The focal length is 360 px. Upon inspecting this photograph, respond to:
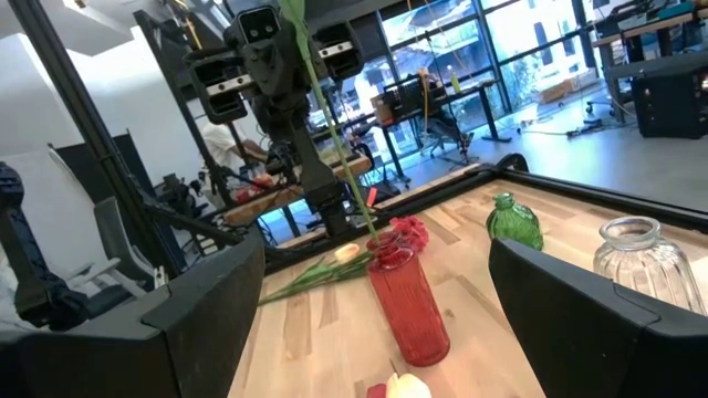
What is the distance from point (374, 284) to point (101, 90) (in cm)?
412.2

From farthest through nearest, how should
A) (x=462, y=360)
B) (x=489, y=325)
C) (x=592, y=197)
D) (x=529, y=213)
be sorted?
(x=592, y=197) > (x=529, y=213) > (x=489, y=325) > (x=462, y=360)

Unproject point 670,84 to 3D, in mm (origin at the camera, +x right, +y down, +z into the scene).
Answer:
(2350, -812, 2623)

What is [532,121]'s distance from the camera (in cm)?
452.8

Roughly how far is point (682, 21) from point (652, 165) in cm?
112.1

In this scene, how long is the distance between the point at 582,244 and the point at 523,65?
4.709 metres

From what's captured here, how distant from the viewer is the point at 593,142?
3.339 metres

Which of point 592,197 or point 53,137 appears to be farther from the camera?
point 53,137

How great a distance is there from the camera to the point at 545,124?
4.330 metres

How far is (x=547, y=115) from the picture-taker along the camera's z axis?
4.533 metres

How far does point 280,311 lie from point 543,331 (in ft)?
1.806

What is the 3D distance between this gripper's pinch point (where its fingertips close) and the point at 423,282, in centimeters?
25.3

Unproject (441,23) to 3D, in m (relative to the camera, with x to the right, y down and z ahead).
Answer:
(1.064, -2.049, 4.277)

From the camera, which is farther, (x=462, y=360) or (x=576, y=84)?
(x=576, y=84)

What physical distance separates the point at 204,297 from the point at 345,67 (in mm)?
386

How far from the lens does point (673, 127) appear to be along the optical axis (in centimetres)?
272.8

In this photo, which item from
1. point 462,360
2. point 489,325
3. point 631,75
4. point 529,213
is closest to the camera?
point 462,360

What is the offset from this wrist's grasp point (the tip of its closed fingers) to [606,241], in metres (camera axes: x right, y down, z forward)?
(0.177, 0.016, 0.154)

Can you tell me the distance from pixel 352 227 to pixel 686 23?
3.788 metres

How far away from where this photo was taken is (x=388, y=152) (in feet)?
14.317

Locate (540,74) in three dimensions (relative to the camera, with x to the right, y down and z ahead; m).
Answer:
(2.350, -1.505, 4.467)

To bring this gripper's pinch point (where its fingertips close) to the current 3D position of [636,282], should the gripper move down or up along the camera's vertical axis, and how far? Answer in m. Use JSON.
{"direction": "down", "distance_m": 0.041}

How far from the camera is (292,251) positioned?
0.771 metres

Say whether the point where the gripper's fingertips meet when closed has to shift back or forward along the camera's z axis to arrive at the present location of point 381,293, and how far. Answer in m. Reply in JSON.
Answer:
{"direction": "forward", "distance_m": 0.240}

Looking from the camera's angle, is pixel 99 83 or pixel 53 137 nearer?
pixel 53 137

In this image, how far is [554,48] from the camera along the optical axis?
4427mm

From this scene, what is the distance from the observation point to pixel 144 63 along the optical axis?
3.472 metres
